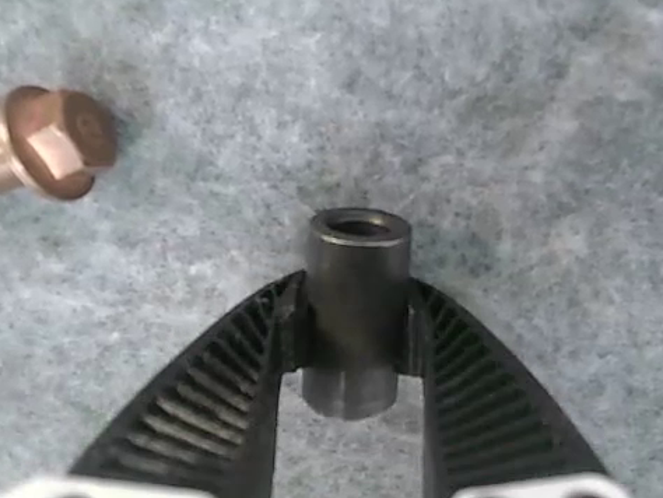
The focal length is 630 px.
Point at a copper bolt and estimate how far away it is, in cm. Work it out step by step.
Pixel: (49, 144)
Edges: (14, 90), (25, 186)
Size in the image = √((25 - 14)² + (186 - 90)²) = 97 px
True size ≈ 1.6 cm
Depth = focal length · true size / size in the image = 630 · 1.6 / 97 = 10.4 cm
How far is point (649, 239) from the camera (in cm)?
12.2
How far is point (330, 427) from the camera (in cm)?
13.4
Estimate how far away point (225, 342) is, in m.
0.102
